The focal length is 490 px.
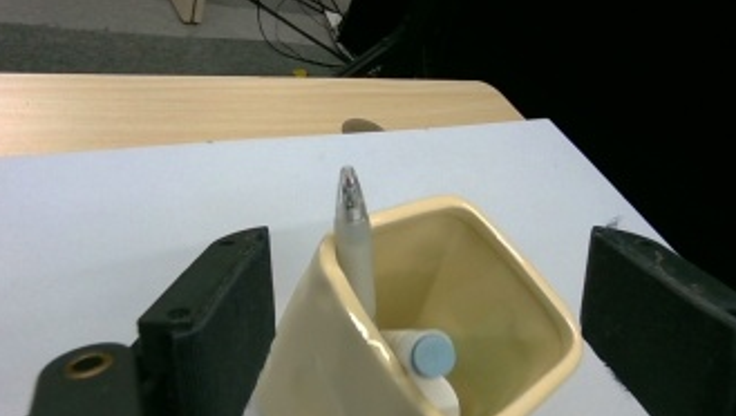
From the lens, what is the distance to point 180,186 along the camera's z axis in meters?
0.297

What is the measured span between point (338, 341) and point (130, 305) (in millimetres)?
138

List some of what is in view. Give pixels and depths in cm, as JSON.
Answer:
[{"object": "grey pen", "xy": [356, 249], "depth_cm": 15.1}]

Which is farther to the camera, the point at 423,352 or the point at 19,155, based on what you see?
the point at 19,155

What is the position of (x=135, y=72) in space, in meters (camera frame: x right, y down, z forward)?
(-0.648, -0.377, 1.392)

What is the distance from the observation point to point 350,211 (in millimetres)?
148

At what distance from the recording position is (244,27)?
1769 millimetres

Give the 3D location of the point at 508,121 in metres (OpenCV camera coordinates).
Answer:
(0.168, -0.102, 0.573)

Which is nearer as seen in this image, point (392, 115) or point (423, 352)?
point (423, 352)

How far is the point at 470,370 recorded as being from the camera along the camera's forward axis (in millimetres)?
218

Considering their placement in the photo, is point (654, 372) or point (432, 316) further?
point (432, 316)

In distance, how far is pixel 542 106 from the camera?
1196 mm

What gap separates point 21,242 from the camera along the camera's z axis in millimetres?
239

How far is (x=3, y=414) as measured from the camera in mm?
190

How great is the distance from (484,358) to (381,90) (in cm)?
34.9

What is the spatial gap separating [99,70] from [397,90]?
1.145 metres

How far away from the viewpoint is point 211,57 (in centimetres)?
157.5

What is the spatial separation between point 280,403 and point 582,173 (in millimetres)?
427
